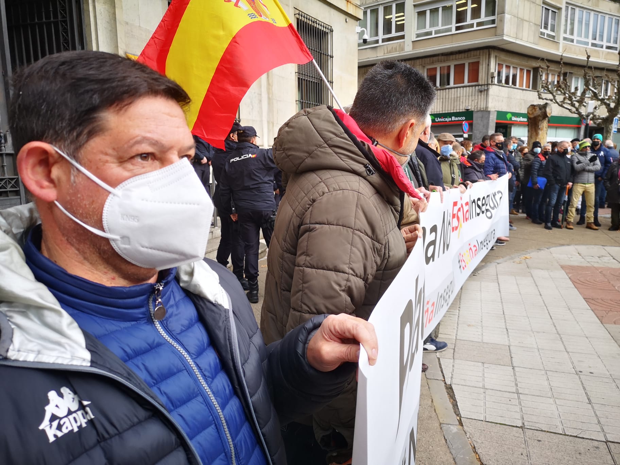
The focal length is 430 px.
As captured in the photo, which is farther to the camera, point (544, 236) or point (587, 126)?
point (587, 126)

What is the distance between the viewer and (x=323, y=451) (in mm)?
2084

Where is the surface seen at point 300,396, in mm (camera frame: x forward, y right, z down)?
(1383, -29, 524)

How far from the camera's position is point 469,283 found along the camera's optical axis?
20.9 feet

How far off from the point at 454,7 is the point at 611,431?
29140 millimetres

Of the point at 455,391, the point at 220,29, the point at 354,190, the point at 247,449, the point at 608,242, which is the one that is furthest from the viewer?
the point at 608,242

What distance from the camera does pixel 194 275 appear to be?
4.09ft

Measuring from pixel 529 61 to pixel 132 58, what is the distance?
106ft

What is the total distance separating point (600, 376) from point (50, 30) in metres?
8.10

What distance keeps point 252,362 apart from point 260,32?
217 centimetres

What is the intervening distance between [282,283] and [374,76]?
45.1 inches

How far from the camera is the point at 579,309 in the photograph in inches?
209

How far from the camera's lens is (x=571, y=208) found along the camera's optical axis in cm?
1070

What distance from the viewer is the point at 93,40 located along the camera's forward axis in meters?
6.04

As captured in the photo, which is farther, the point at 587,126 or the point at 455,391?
the point at 587,126

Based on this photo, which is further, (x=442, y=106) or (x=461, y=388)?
(x=442, y=106)

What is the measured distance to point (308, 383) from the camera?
134 centimetres

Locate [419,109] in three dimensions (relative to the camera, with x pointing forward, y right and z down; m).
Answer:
(2.17, 0.55, -0.62)

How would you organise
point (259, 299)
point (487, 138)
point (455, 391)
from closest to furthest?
point (455, 391) → point (259, 299) → point (487, 138)

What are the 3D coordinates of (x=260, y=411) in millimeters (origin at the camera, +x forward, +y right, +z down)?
(1230, -142, 511)

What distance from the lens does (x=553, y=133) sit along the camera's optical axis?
29969mm

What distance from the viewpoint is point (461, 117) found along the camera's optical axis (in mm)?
26672

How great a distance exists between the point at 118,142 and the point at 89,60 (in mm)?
196
